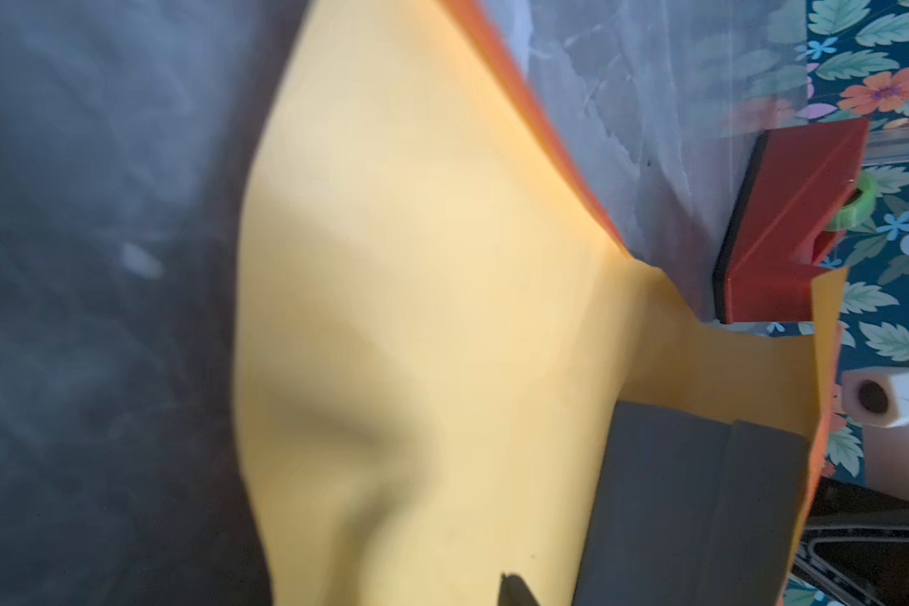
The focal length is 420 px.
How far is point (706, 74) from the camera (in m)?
0.239
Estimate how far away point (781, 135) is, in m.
0.349
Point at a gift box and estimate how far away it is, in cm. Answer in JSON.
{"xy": [689, 552], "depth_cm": 18.5}
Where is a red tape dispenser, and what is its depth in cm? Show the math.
Position in the image: (787, 229)
Opposite edges: (767, 320), (831, 122)
Apparent size = √((831 − 767)² + (320 − 122)²) = 208 px
Actual size ≈ 15.4 cm
Depth = focal length × actual size / apparent size = 420 × 15.4 / 208 = 31.1 cm
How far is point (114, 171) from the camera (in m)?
0.060
